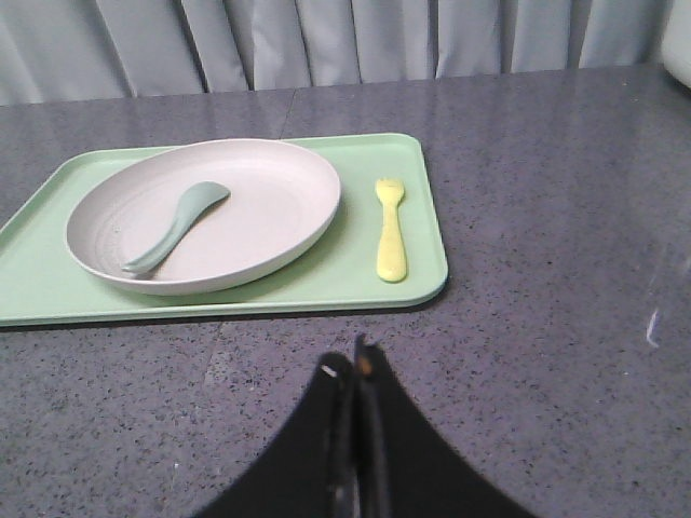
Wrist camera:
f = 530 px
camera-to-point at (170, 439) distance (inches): 11.8
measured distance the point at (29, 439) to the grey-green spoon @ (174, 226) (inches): 7.8
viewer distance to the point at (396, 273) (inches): 15.2
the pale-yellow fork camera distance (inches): 17.0
